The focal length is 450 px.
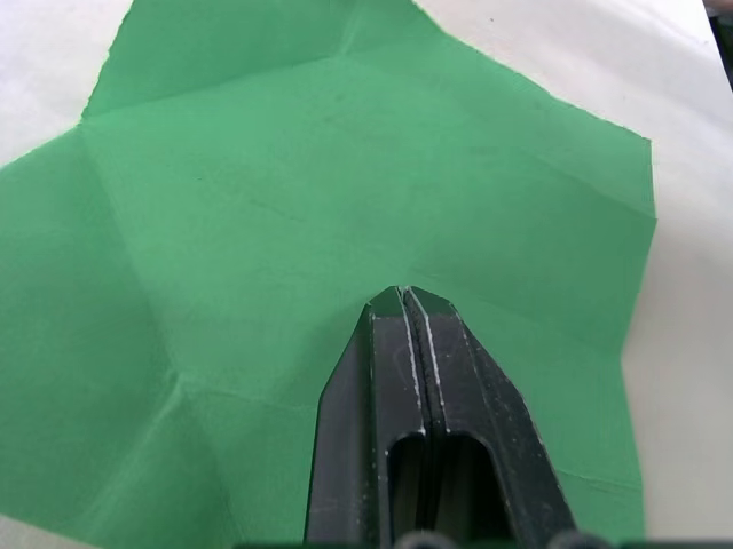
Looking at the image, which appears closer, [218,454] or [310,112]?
[218,454]

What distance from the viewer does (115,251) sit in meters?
0.092

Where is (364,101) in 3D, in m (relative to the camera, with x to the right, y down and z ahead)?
(-0.001, -0.050, 0.131)

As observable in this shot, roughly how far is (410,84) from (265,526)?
0.126 m

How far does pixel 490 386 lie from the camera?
64 mm

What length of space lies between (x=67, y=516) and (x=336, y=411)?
46 mm

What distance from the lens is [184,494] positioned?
7.4 centimetres

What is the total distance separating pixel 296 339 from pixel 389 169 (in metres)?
0.055

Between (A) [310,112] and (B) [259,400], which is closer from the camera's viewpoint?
(B) [259,400]

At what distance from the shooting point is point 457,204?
0.124m

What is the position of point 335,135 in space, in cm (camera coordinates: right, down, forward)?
(-0.9, -3.8, 12.2)

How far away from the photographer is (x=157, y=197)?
10.0cm

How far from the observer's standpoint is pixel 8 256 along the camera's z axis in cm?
8.4

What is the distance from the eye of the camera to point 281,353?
9.1 cm

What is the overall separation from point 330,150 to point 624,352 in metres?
0.098

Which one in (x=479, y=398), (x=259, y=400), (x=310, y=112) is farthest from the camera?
(x=310, y=112)

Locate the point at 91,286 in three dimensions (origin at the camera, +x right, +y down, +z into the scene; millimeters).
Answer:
(-54, 3, 88)

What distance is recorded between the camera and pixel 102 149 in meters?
0.101

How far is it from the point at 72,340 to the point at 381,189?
7.7cm

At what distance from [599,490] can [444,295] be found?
0.176 feet

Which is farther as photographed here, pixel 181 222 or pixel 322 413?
pixel 181 222

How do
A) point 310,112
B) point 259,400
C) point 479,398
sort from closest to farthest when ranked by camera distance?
point 479,398, point 259,400, point 310,112

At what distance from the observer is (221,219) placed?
0.102 metres
